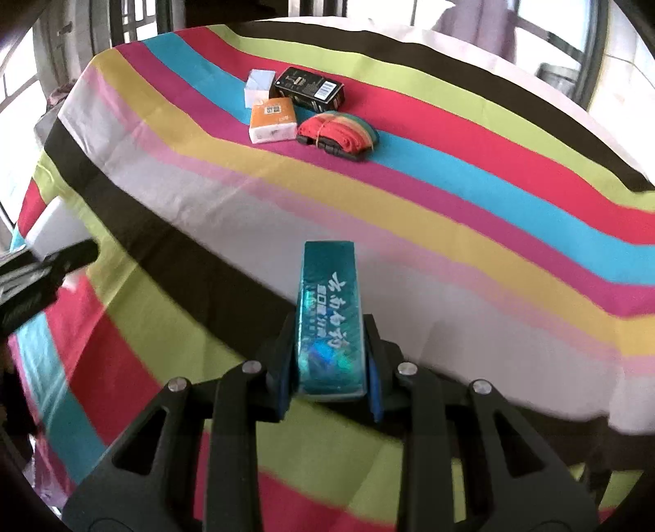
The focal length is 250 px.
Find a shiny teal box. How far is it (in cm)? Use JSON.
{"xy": [329, 318], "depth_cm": 10.0}
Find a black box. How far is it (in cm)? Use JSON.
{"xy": [310, 87], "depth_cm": 27.2}
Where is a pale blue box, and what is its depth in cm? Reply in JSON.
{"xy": [258, 85], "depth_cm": 27.1}
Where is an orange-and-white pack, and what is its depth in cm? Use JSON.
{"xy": [273, 120], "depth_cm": 26.1}
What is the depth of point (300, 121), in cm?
29.0
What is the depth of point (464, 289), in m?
0.162
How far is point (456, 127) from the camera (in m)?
0.263
